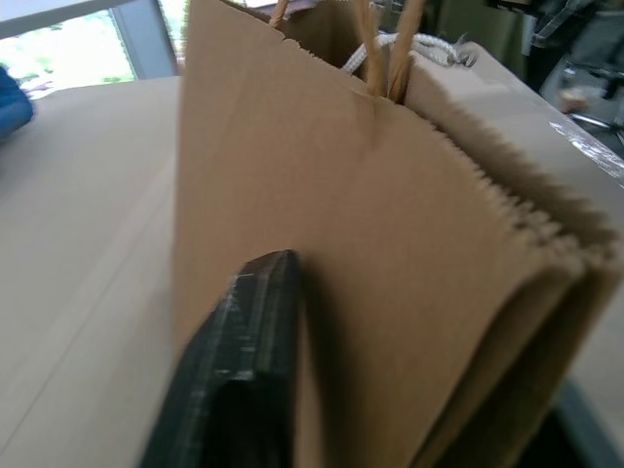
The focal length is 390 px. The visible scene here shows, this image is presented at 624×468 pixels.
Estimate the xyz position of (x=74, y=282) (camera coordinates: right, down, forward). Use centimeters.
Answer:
(-15.9, 3.2, 25.8)

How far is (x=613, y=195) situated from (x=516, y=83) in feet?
0.77

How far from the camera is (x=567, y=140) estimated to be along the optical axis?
1.093 ft

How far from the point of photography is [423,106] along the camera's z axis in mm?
70

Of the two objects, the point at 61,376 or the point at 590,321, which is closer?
the point at 590,321

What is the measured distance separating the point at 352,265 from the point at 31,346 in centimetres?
22.8

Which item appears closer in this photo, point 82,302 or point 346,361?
point 346,361

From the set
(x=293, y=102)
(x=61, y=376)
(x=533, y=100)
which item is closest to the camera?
(x=293, y=102)

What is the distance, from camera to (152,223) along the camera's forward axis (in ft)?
0.99

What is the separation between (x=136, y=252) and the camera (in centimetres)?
27.6

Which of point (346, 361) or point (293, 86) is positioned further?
point (293, 86)

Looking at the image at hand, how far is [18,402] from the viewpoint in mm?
192

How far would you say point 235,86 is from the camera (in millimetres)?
133

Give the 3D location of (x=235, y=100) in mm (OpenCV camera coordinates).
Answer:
(-26, -46, 132)

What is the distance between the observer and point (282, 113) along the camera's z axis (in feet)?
0.34

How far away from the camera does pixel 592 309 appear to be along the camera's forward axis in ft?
0.20

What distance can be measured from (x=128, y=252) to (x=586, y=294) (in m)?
0.28

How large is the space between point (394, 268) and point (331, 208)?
24 mm

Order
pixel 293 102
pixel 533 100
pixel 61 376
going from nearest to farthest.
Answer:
1. pixel 293 102
2. pixel 61 376
3. pixel 533 100

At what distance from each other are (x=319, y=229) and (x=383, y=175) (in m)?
0.02

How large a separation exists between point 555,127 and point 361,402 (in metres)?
0.38

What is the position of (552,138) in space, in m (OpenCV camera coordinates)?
(0.214, -0.085, 0.339)

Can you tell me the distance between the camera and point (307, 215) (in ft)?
0.30
